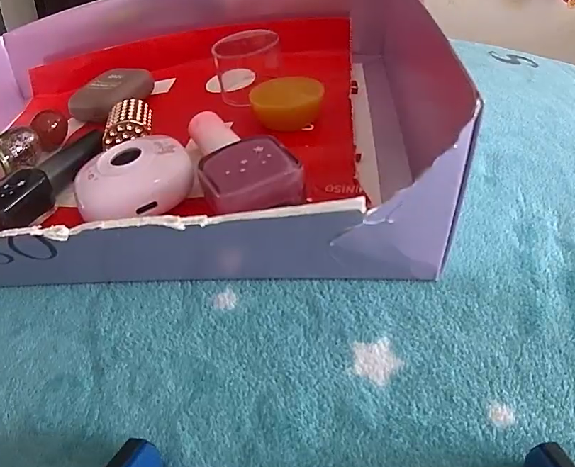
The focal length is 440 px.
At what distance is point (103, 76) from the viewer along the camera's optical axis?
0.258 m

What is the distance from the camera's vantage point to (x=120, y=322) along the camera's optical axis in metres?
0.137

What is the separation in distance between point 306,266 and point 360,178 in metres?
0.062

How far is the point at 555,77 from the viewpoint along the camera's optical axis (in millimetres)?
284

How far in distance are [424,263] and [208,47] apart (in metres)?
0.227

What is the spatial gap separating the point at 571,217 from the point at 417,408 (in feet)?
0.385

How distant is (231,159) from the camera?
162 mm

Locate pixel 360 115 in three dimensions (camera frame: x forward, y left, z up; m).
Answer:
(0.219, -0.036, 0.062)

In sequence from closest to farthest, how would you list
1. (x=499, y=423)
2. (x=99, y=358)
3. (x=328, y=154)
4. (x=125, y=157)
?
(x=499, y=423)
(x=99, y=358)
(x=125, y=157)
(x=328, y=154)

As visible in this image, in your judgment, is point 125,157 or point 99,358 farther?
point 125,157

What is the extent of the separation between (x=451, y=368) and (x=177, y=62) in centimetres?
26.8

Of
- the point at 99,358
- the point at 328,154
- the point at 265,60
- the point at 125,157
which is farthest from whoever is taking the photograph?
the point at 265,60

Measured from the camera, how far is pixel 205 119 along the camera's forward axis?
0.194 metres

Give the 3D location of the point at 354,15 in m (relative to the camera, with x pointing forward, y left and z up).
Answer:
(0.266, -0.040, 0.149)

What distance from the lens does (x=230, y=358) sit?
0.124 meters

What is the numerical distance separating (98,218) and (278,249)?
0.252ft

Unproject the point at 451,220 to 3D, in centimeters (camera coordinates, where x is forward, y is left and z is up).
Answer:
(12.0, -4.7, 0.5)

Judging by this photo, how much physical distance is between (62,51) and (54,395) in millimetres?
278

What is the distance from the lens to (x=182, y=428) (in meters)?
0.108

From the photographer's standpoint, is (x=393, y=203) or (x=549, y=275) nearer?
(x=393, y=203)

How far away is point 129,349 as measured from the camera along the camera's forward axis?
0.129 m

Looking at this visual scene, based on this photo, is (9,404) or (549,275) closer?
(9,404)

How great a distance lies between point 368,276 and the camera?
0.138 metres
